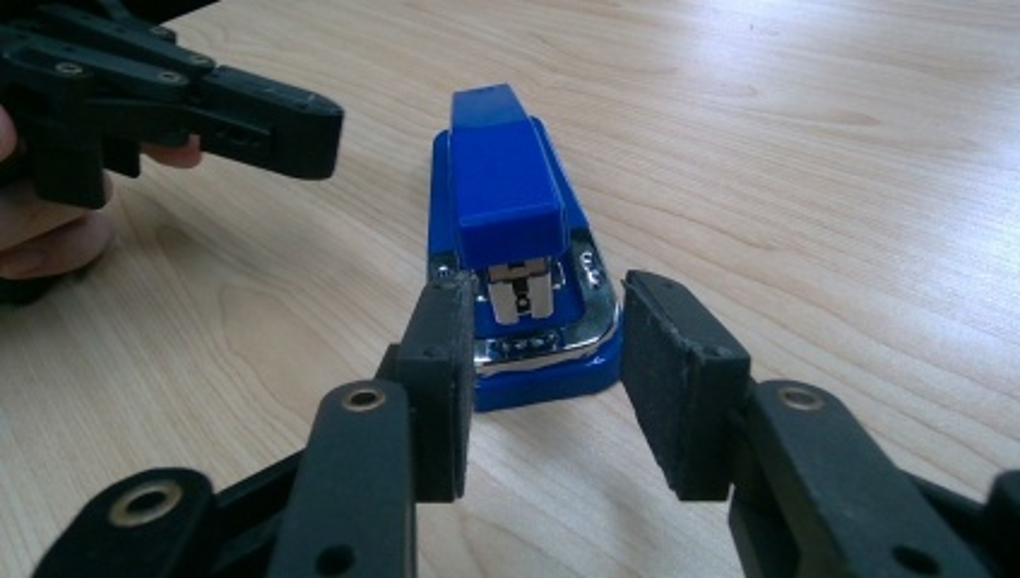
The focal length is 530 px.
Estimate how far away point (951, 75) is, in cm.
23.1
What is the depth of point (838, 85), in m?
0.24
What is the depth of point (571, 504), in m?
0.13
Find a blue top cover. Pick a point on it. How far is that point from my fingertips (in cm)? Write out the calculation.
Where the fingertips would meet: at (550, 319), depth ≈ 11.2 cm
Blue top cover: at (508, 210), depth ≈ 11.0 cm
Forward = object depth - fingertip depth = 11.0 - 11.2 = -0.2 cm
Right of the fingertips ≈ -0.9 cm
Down from the fingertips ≈ -2.3 cm
Total distance = √(forward² + right² + down²) = √((-0.2)² + (-0.9)² + (-2.3)²) = 2.5 cm
